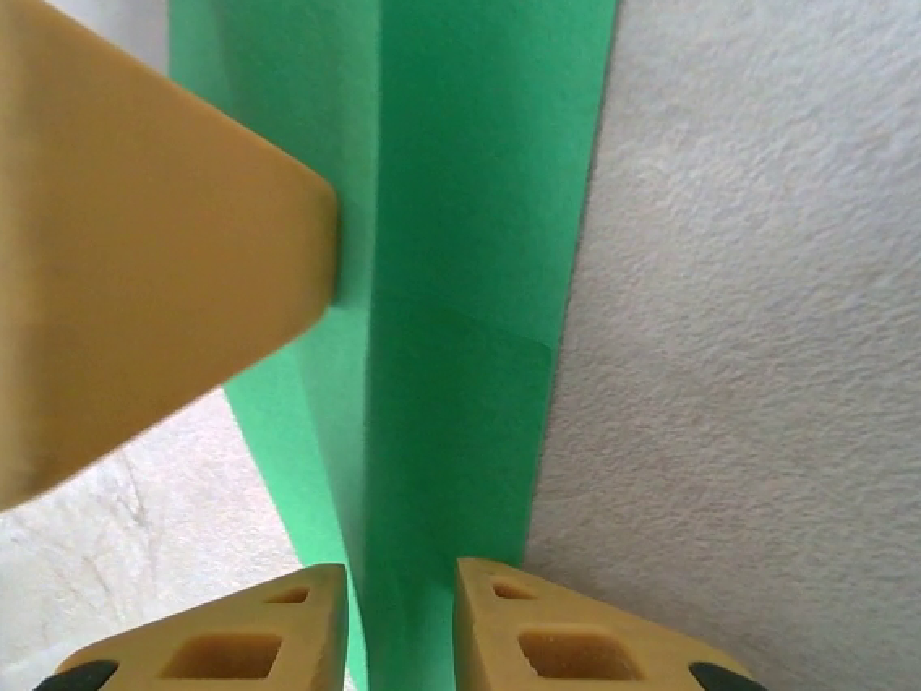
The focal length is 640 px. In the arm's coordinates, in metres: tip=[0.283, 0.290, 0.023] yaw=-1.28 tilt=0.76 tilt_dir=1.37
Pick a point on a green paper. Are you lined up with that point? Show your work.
Green paper: at (440, 96)
Going straight down, the gripper lands at: (434, 571)
Gap right in the picture ≈ 0.003 m
Gap up in the picture ≈ 0.070 m
Picture right, in the arm's axes = (cos(yaw), sin(yaw)) = (cos(-1.28), sin(-1.28)) = (0.287, -0.958)
Picture up, in the arm's axes = (-sin(yaw), cos(yaw)) = (0.958, 0.287)
Move = gap right * picture right + gap up * picture up = 0.003 * (0.287, -0.958) + 0.070 * (0.958, 0.287) = (0.068, 0.017) m
Goal = tip + move = (0.283, 0.290) + (0.068, 0.017) = (0.351, 0.307) m
Distance to move = sqrt(0.068^2 + 0.017^2) = 0.070 m
Lined up (within 0.02 m)? 0.070 >= 0.02, so no
